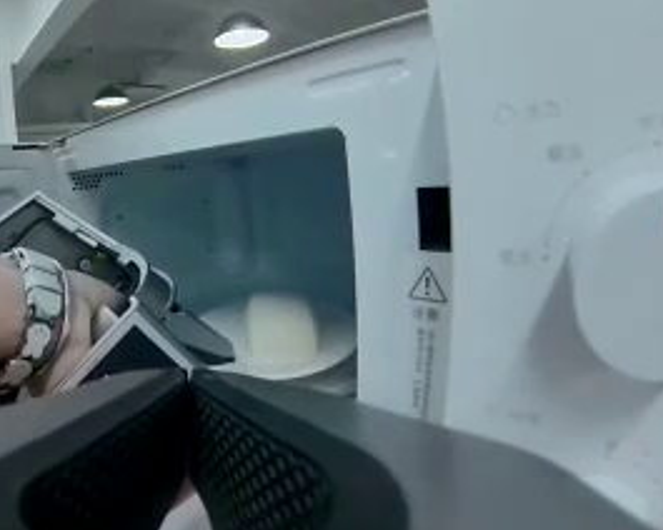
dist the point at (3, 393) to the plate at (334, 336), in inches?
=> 9.7
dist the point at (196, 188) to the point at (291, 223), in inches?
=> 5.1
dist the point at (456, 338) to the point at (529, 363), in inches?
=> 0.8
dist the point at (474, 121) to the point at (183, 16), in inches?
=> 186.3
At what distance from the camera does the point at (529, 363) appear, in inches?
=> 4.0
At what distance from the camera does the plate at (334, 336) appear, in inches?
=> 13.0
